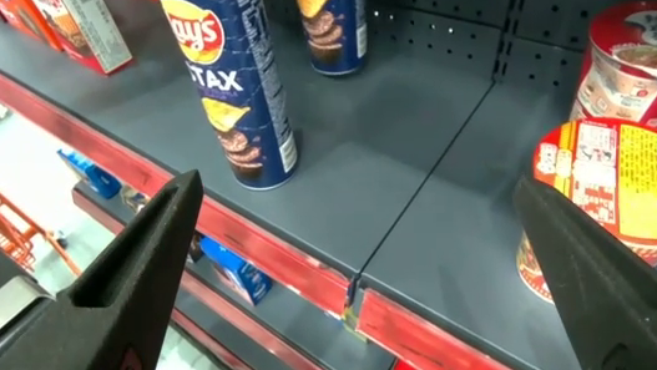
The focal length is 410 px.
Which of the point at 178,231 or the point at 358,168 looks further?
the point at 358,168

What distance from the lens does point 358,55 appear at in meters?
0.467

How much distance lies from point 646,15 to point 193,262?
29.64 inches

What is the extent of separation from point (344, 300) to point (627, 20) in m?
0.326

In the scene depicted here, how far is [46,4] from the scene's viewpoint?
49.4 centimetres

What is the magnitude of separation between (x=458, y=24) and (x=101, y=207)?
0.868 metres

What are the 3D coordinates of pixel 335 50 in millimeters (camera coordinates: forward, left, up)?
(454, -8, 148)

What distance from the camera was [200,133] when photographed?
454 millimetres

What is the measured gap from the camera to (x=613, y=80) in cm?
32.2

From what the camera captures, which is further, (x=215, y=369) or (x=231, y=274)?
(x=215, y=369)

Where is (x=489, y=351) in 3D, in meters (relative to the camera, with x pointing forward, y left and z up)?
(0.276, -0.110, -0.114)

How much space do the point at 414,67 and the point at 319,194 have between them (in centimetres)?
20.8

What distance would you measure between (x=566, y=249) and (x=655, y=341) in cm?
2.9

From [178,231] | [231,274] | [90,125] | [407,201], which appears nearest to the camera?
[178,231]

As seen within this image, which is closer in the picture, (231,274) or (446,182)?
(446,182)

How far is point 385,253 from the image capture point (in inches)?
13.04

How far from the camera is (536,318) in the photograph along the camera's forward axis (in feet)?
0.932

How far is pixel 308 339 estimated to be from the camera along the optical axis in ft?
2.245

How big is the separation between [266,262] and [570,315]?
0.301m

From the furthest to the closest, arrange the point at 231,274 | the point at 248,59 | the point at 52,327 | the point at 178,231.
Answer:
1. the point at 231,274
2. the point at 248,59
3. the point at 178,231
4. the point at 52,327

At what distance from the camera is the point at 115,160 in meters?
0.473

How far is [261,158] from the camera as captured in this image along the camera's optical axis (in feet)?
1.183

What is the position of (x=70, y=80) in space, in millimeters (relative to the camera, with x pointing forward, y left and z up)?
(557, 346, 141)
